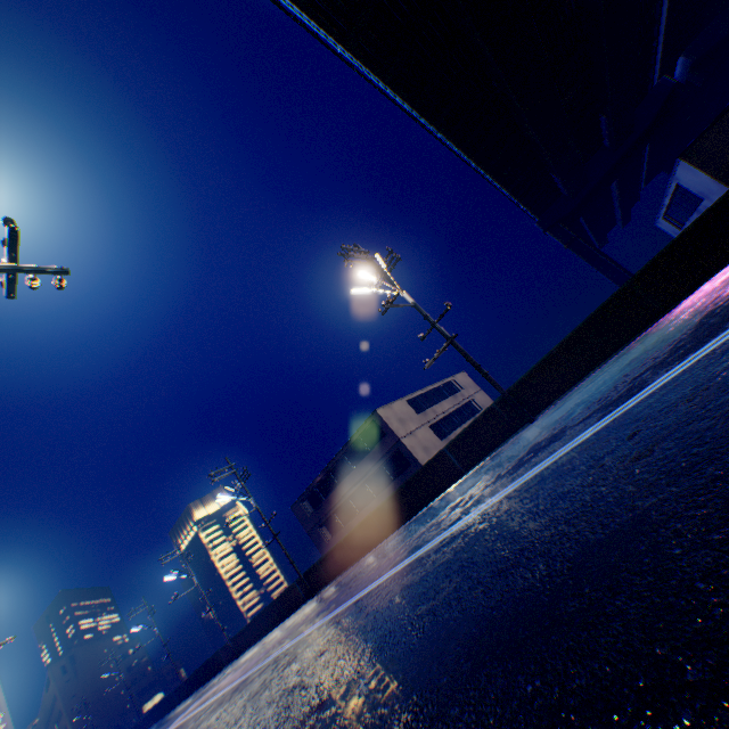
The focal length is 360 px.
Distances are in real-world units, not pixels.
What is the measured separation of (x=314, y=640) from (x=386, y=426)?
71.6 feet

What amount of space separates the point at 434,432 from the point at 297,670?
2871 centimetres

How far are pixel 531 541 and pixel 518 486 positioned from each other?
2.37 meters

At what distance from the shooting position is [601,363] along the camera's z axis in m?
11.1

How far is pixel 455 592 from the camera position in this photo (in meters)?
3.45

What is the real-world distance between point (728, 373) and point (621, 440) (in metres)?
1.02

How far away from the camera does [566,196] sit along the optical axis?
4053cm

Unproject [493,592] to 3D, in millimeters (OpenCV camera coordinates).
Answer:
(991, 1750, 2793)

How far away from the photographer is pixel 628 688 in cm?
127

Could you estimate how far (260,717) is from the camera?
508 centimetres

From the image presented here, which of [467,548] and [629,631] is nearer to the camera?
[629,631]

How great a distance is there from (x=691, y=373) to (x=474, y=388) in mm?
40217

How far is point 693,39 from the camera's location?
36.0 meters

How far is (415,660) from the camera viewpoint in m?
2.81

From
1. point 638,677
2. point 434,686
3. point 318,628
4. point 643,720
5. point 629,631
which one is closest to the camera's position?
point 643,720

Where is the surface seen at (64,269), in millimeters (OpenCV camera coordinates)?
(-4046, -1282, 4914)

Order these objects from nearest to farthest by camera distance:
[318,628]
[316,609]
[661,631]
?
[661,631] < [318,628] < [316,609]

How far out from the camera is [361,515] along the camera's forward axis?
104ft

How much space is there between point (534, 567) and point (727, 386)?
2.06 m

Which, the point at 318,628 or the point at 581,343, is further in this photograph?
the point at 581,343

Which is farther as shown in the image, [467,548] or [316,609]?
[316,609]

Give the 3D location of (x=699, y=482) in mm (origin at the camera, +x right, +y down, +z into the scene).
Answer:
(1846, 649, 2006)

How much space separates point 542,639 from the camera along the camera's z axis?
186 centimetres
